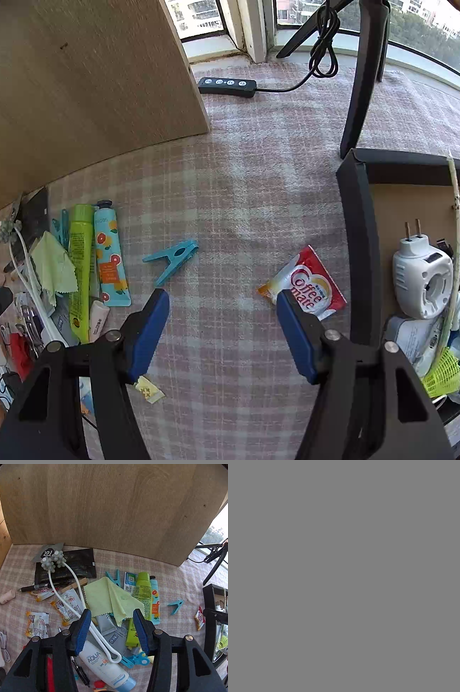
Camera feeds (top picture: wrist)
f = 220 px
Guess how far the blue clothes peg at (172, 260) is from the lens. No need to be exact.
roughly 187 mm

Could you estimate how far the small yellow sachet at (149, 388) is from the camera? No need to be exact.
roughly 187 mm

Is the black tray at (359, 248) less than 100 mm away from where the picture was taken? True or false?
false

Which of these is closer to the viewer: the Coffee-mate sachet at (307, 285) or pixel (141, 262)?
the Coffee-mate sachet at (307, 285)

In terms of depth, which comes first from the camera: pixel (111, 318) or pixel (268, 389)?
pixel (268, 389)

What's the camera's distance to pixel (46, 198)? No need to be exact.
roughly 233 mm

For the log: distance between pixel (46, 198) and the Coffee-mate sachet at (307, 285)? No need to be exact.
roughly 351 mm

